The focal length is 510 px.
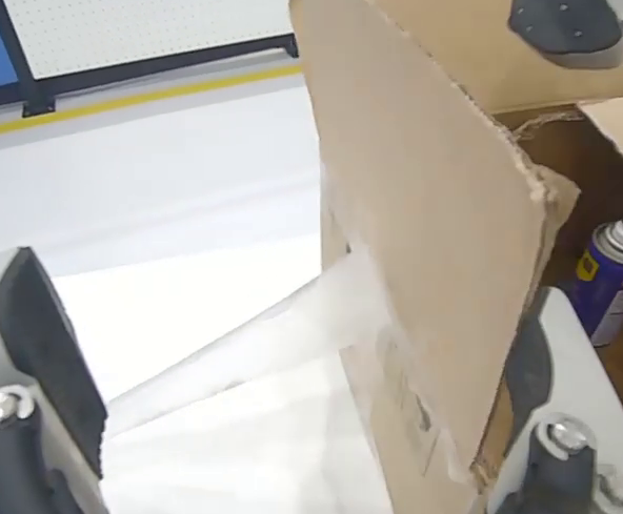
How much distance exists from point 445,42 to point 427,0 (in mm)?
38

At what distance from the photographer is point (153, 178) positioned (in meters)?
1.689

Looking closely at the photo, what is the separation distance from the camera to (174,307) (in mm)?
446

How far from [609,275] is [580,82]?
0.140 meters

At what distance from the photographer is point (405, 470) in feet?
0.874

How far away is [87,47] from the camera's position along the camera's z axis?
205.0 cm

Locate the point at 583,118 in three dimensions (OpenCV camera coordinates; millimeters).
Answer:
(191, -98, 361)

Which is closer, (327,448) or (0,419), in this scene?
(0,419)

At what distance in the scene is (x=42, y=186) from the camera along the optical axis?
166.6cm

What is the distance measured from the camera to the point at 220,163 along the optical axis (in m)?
1.745

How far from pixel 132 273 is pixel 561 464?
17.63 inches

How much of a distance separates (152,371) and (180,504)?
0.111 metres

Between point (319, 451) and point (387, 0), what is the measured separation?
0.326 m

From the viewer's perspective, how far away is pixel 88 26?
1.996 m

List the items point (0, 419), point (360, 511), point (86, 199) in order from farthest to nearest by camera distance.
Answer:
point (86, 199) → point (360, 511) → point (0, 419)

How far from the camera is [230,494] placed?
12.89 inches

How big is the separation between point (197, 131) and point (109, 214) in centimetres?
54.9

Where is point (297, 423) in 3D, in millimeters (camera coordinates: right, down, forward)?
(-10, 121, 364)

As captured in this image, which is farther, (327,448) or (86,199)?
(86,199)

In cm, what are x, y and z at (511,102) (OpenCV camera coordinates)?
(13.8, -10.7, 35.4)

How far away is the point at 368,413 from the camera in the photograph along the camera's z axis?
0.338m

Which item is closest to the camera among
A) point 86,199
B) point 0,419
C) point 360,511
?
point 0,419
